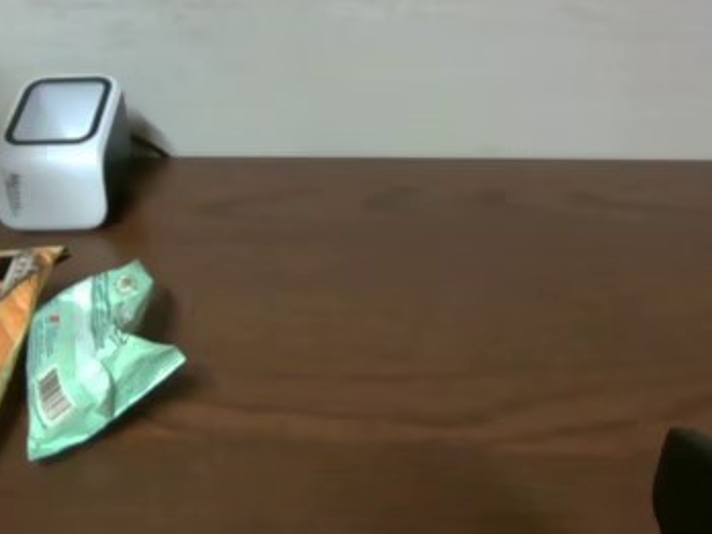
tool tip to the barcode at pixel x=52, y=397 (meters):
0.25
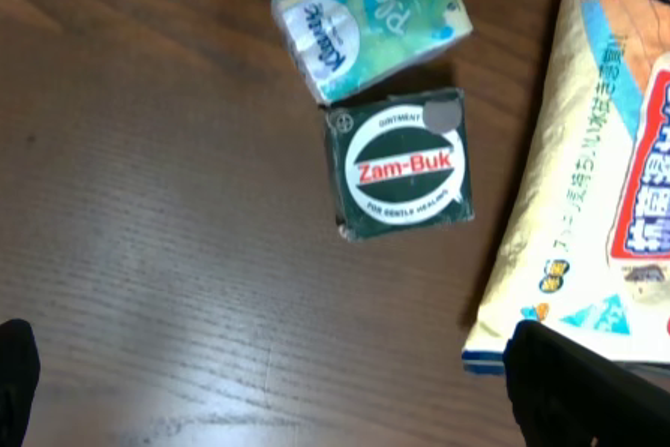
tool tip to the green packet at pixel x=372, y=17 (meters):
0.15
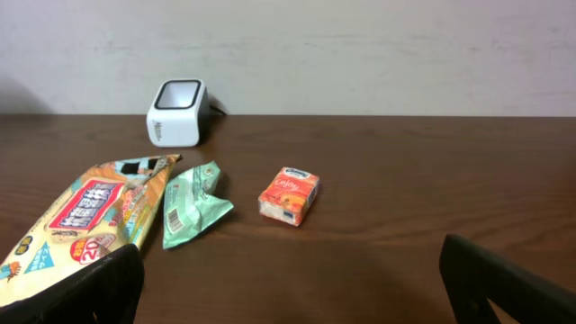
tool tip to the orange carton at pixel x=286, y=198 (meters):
0.24
